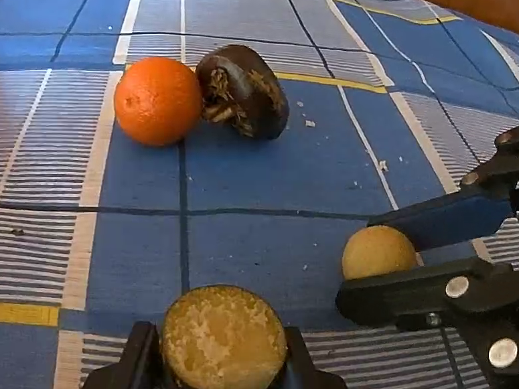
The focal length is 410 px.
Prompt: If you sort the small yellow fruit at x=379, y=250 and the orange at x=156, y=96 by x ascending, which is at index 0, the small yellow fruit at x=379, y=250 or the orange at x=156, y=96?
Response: The orange.

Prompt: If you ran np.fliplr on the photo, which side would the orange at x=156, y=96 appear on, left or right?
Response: Right.

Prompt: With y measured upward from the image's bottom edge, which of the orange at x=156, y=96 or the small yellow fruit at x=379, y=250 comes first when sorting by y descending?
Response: The orange.

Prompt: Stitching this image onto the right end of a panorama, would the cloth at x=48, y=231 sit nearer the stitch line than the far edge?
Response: Yes.

